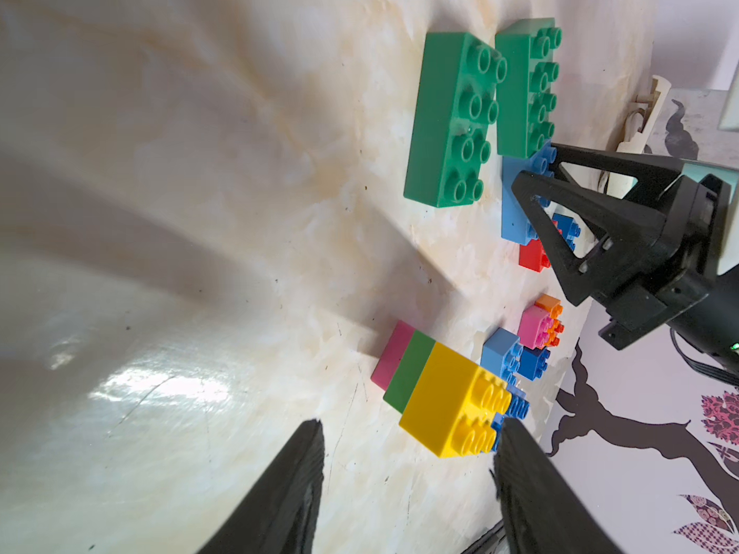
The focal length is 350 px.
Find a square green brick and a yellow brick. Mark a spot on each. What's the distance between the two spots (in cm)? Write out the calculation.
Square green brick: pixel (418, 350), depth ≈ 13.7 cm
Yellow brick: pixel (461, 393), depth ≈ 12.2 cm
Difference in the image plane ≈ 1.7 cm
Depth difference = 13.7 - 12.2 = 1.5 cm
Straight-line distance = √(difference in the image plane² + depth difference²) = √(1.7² + 1.5²) = 2.3 cm
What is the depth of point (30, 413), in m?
0.07
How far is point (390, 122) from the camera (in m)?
0.14
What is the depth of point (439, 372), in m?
0.13
